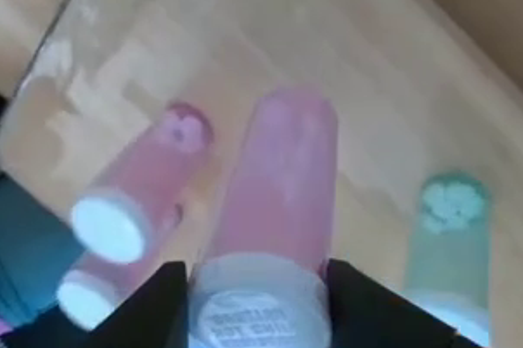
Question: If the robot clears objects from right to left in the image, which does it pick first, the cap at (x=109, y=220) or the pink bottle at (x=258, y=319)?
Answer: The pink bottle

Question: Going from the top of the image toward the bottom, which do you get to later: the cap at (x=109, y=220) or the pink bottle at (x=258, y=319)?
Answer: The pink bottle

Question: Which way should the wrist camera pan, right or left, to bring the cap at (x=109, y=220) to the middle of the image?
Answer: Left

